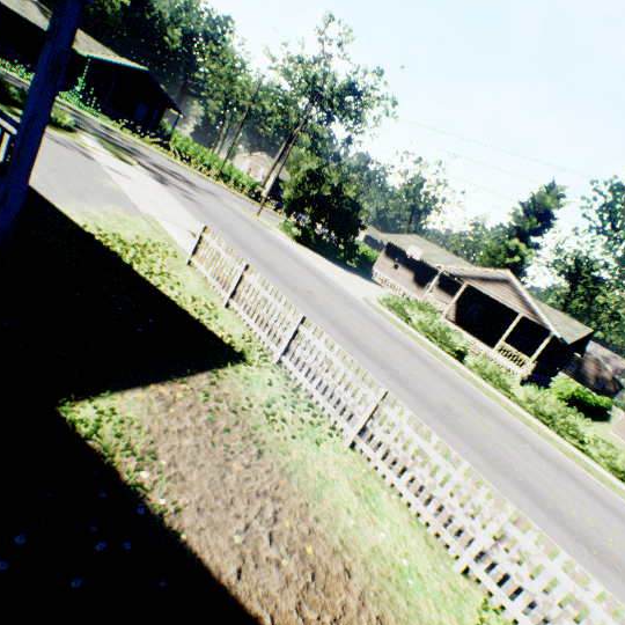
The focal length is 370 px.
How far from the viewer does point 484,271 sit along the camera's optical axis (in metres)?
29.1

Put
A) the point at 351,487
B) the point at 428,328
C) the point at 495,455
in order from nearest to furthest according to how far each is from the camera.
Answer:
the point at 351,487
the point at 495,455
the point at 428,328

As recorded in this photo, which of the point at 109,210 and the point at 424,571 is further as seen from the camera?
the point at 109,210

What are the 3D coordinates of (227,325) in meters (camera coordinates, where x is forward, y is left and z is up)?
(8.80, 1.97, -0.32)

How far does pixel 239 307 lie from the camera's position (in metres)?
9.43

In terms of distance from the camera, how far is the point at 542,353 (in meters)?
29.6

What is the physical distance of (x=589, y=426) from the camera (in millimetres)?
16642

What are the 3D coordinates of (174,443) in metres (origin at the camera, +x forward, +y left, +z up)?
(4.64, 1.71, -1.64)

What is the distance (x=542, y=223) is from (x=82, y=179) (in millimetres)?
45966

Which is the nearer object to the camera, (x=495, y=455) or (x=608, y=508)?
(x=495, y=455)

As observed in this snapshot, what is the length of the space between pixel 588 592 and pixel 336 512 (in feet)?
10.4

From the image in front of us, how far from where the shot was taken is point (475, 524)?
5.04 metres

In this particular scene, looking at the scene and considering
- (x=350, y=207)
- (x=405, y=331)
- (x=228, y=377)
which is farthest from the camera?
(x=350, y=207)

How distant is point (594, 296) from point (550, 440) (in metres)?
50.8

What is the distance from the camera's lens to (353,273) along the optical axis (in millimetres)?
35322

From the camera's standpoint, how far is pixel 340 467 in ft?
19.5

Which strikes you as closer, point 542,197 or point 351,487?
point 351,487

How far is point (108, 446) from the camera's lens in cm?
410

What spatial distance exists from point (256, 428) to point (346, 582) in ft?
8.02

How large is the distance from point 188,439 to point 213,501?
3.22 ft

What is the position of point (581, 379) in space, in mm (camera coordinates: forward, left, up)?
(62703, -48011, -11838)

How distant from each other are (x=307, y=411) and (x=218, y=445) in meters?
2.33

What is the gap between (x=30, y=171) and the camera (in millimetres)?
6588
